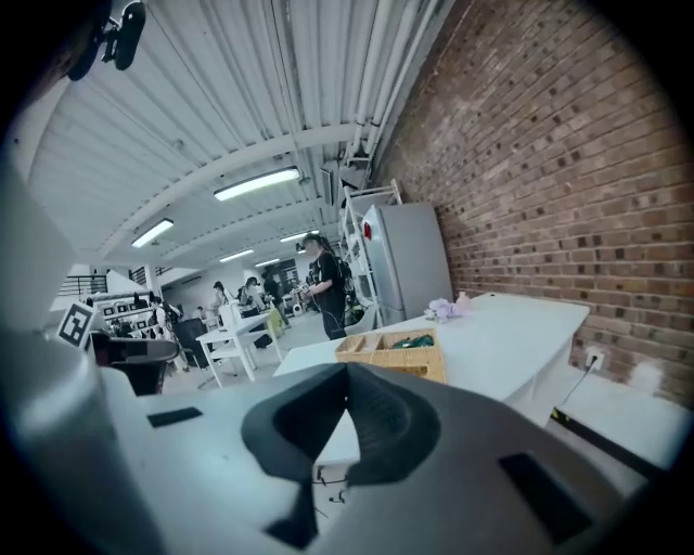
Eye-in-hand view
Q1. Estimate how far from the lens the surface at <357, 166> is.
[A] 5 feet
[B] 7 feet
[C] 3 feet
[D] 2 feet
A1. B

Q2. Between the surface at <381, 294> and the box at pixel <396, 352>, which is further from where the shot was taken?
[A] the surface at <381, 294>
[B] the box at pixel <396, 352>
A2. A

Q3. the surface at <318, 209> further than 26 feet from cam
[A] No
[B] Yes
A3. A

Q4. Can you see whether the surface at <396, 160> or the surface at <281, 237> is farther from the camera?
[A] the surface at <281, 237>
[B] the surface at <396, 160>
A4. A

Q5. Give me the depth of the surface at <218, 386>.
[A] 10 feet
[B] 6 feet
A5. B

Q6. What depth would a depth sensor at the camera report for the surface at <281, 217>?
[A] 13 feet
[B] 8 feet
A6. A

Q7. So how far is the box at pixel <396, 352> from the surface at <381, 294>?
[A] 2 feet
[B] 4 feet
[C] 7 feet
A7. B

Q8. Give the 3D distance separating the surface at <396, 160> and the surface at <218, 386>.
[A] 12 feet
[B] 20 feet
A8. A

